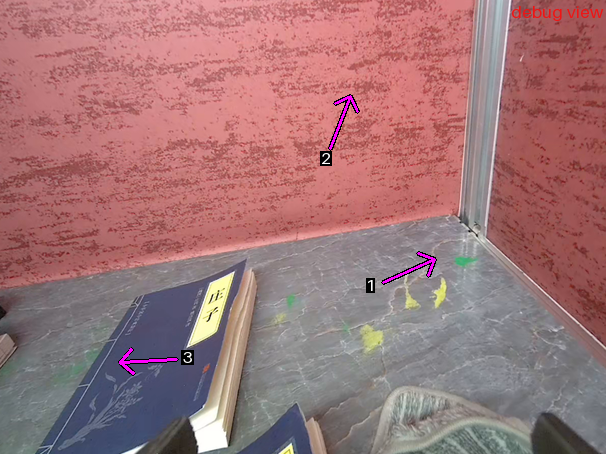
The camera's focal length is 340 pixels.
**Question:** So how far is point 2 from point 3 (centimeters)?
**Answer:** 37.3

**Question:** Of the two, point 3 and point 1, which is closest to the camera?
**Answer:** point 3

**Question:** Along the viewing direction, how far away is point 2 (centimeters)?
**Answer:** 45.2

